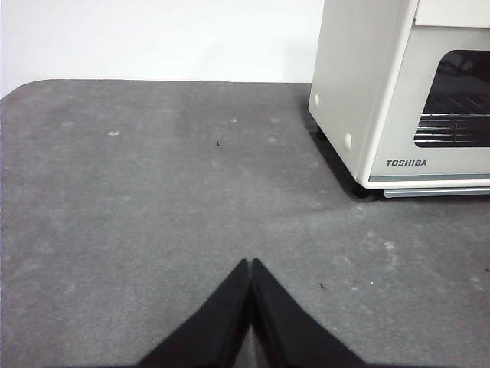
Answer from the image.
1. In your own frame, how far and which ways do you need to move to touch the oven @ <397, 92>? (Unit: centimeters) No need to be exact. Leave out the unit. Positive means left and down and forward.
[-12, -4, +20]
